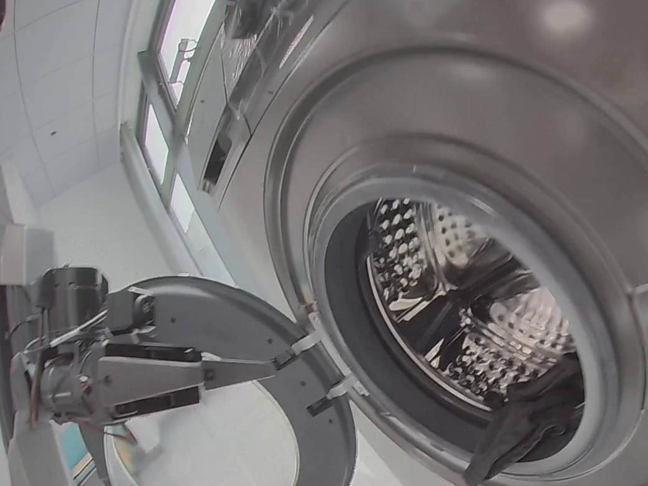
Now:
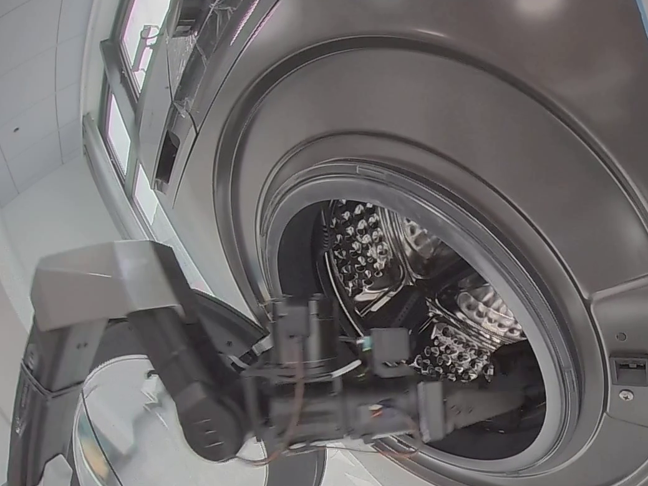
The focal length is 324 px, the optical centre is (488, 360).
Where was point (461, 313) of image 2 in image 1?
[493, 323]
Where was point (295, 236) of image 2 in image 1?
[341, 238]
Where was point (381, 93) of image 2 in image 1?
[438, 98]
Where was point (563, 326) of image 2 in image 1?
[606, 319]
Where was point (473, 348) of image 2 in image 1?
[503, 358]
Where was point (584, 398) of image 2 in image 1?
[623, 394]
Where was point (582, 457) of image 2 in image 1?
[617, 458]
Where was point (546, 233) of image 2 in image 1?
[592, 229]
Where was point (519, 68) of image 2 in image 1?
[570, 77]
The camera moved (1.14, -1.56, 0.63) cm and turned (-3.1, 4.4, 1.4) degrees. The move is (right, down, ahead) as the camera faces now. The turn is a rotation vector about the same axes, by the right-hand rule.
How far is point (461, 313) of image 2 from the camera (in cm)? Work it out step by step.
Match in image 1: (493, 323)
Lens distortion: small
Without the rotation = (493, 323) rotated by (3.1, -4.4, -1.4) degrees = (467, 305)
Shift in y = 305 - 313 = -8 px, too small to triangulate
Depth: about 62.8 cm
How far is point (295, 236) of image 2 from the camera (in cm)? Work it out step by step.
Match in image 1: (341, 238)
Lens distortion: too large to triangulate
Depth: about 25.1 cm
